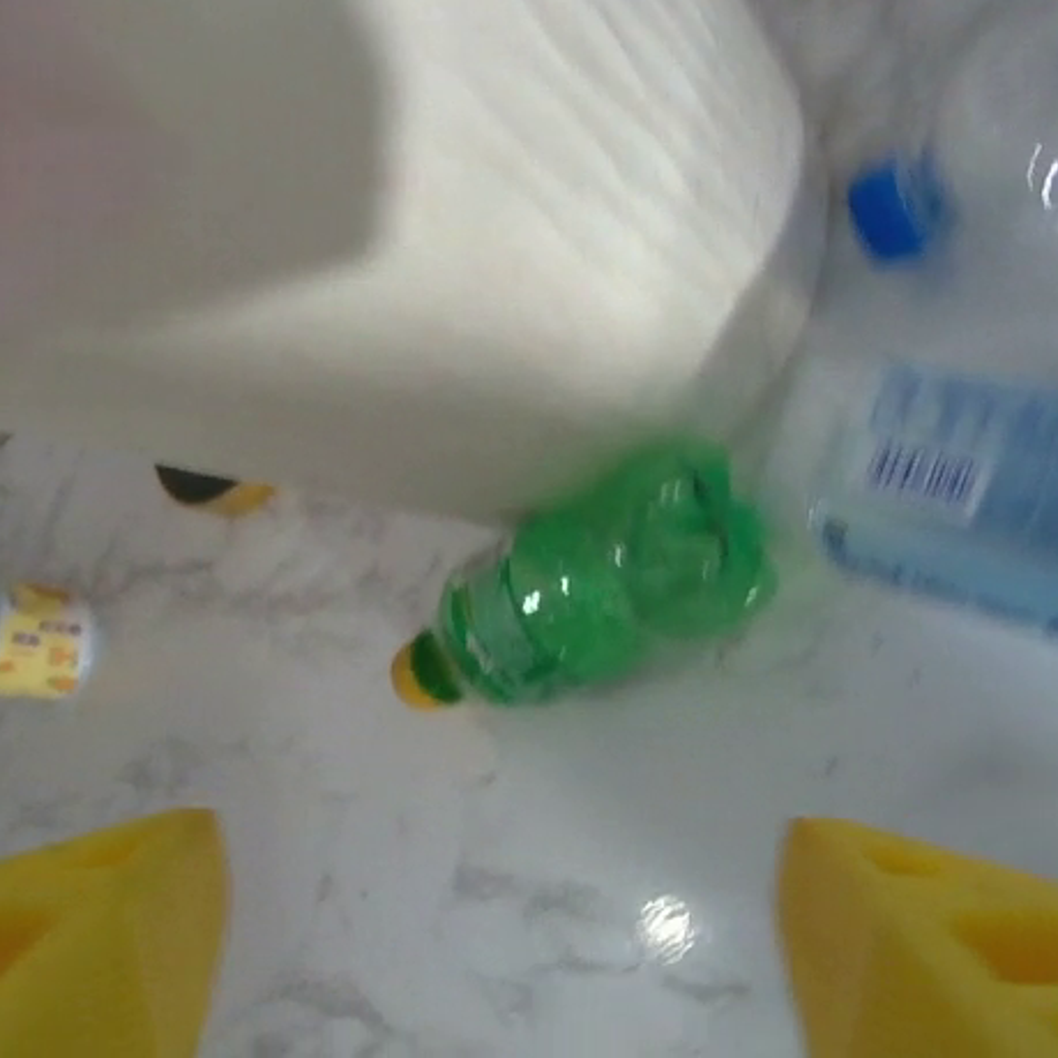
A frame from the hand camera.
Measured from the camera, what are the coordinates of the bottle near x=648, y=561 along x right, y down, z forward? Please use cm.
(4.5, 1.4, 26.9)

